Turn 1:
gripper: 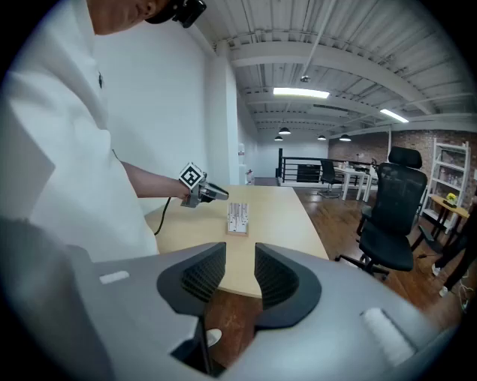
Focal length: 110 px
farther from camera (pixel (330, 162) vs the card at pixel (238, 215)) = Pixel (330, 162).
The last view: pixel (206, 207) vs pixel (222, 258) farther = Pixel (206, 207).
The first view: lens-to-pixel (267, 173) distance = 546.5 cm.
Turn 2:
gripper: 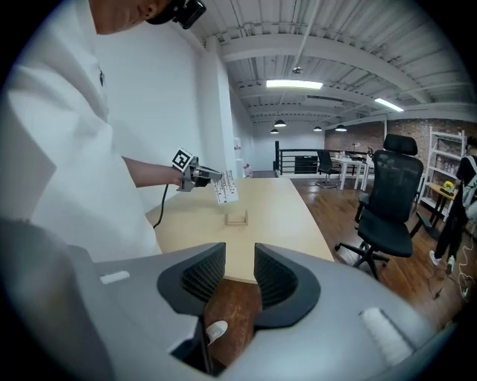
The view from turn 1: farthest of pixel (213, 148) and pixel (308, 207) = Pixel (308, 207).
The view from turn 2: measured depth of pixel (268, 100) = 372.0 cm.
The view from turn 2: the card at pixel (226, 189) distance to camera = 44.1 cm.
